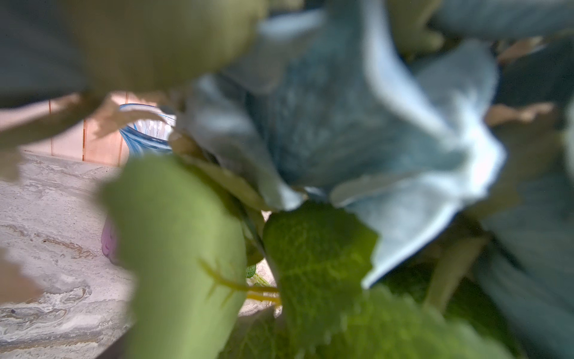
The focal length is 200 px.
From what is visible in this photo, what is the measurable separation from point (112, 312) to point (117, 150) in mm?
368

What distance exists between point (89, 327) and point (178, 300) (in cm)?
30.6

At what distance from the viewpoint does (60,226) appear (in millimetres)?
321

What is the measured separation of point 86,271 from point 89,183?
0.196 meters

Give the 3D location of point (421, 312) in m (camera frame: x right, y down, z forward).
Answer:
(0.032, 0.027, 0.046)

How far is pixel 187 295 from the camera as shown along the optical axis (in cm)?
6.4

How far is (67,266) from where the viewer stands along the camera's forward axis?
28.4 cm

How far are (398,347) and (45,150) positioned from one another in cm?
66.6

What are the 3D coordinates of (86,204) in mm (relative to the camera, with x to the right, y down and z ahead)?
(-358, 33, 369)

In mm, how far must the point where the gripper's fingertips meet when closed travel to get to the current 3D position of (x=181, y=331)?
47

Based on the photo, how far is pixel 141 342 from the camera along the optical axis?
0.162 ft

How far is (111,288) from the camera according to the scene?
0.945ft

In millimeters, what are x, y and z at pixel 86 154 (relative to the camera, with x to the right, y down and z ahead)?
(-453, -66, 467)

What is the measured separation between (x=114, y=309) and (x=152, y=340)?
1.043ft

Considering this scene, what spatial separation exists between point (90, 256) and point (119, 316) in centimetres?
10.5

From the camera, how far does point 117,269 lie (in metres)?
0.309

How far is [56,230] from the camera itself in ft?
1.032

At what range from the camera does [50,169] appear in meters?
0.392

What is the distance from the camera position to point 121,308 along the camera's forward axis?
0.903 feet
